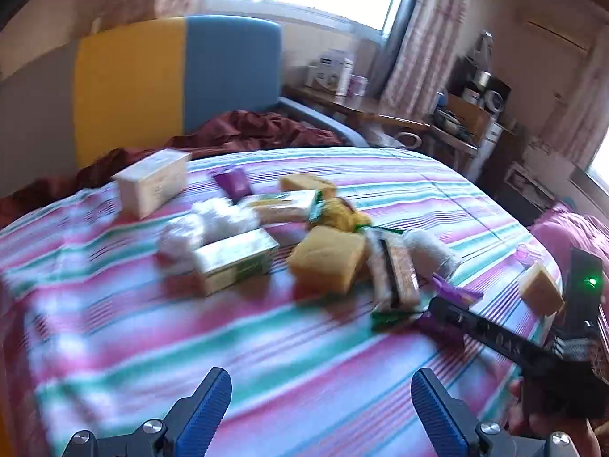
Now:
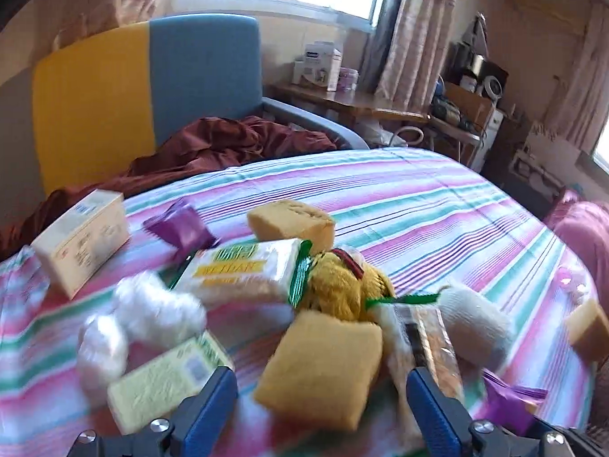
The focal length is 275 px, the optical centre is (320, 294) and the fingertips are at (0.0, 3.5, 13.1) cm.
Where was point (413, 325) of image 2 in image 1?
[383, 240]
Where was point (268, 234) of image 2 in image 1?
[294, 188]
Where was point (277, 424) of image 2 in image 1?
[297, 289]
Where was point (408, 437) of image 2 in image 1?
[378, 300]
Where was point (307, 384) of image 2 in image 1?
[320, 255]
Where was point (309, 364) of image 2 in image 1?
[321, 248]
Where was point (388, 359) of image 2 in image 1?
[368, 258]
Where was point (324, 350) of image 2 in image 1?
[329, 243]
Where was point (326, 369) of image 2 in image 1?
[330, 250]
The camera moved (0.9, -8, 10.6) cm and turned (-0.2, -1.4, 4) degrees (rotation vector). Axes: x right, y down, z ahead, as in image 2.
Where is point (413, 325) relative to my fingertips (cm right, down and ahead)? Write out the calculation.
Same point in image 1: (383, 240)
Lens distortion: small
Without the rotation = (383, 240) rotated by (0.2, 1.4, -4) degrees = (386, 234)
Shift in y = 234 - 325 = -91 px
Pixels from centre = 234 - 294 = -60 px
Depth = (focal length * move down - pixels from centre * move ahead) / shift = (275 * (-8) - (-60) * 10.6) / (-91) = (-2200 - (-636)) / (-91) = -1564 / (-91) = 17.2 cm
Right of the camera ≈ 6.0 cm
Down from the camera ≈ 2.0 cm
From the fingertips = (right, down, depth) - fingertips = (6.0, 2.0, 17.2) - (0.0, 3.5, 13.1) = (6.0, -1.5, 4.1) cm
If I closed now, would that point be between the fingertips? no
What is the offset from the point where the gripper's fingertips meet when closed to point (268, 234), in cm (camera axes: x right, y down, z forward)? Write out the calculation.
Same point in image 1: (294, 188)
Lens distortion: too large to triangulate
Depth ≈ 23.2 cm
Right of the camera ≈ -4.5 cm
Down from the camera ≈ -5.2 cm
From the fingertips = (right, down, depth) - fingertips = (-4.5, -5.2, 23.2) - (0.0, 3.5, 13.1) = (-4.5, -8.7, 10.1) cm
If I closed now, would that point be between the fingertips? no
